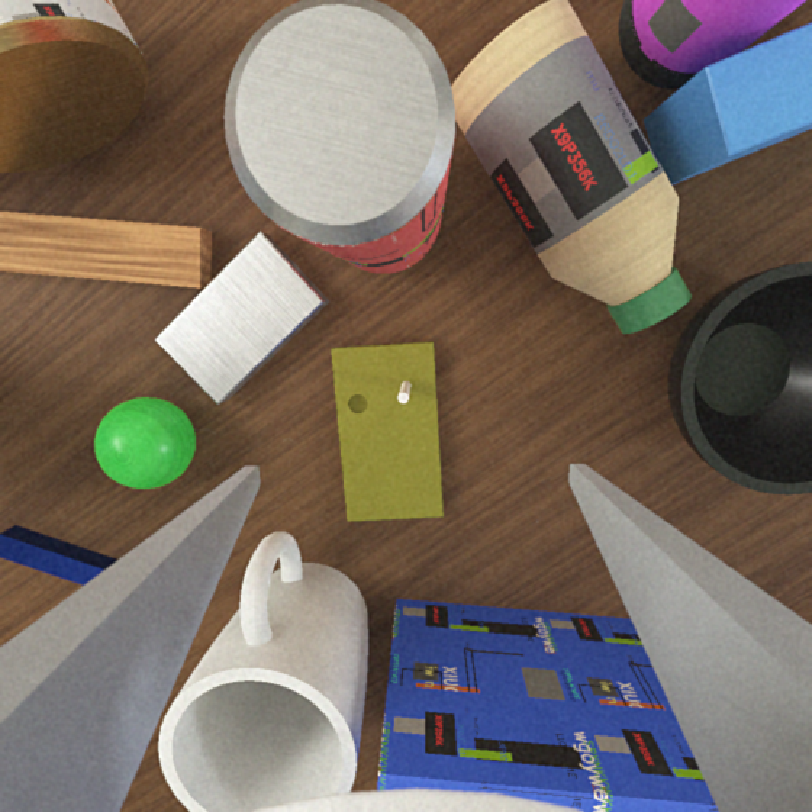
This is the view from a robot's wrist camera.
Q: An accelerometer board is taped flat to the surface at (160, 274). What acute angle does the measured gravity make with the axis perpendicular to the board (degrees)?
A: roughly 0°
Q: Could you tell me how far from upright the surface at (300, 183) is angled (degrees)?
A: roughly 90°
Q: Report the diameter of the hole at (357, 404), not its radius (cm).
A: roughly 1 centimeter
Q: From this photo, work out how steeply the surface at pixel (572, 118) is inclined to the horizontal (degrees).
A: roughly 0°
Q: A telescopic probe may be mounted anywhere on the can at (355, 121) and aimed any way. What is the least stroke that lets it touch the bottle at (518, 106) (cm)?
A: roughly 2 centimeters
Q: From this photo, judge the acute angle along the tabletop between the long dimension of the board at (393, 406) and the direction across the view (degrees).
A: roughly 86°
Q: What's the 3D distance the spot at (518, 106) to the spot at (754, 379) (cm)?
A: roughly 17 centimeters
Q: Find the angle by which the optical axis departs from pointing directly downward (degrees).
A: roughly 11°
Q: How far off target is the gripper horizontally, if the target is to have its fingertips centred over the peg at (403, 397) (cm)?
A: roughly 1 centimeter
